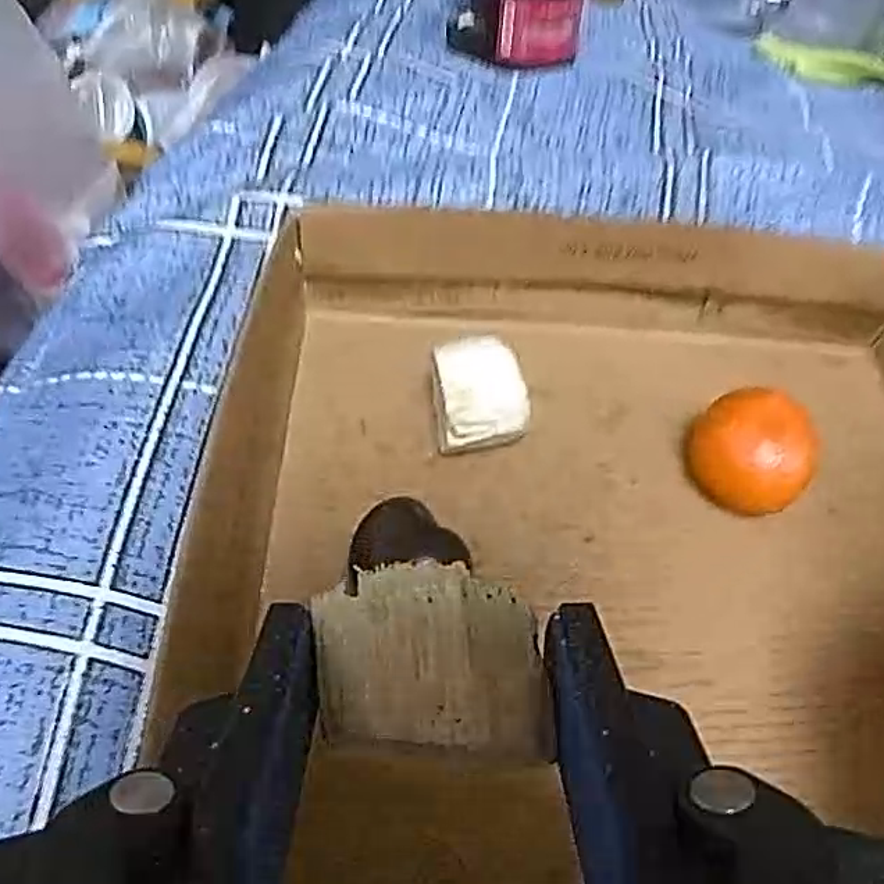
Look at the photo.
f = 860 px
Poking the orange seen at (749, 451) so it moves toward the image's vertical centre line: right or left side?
right

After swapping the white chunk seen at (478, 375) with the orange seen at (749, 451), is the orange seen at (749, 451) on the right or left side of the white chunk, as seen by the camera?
left

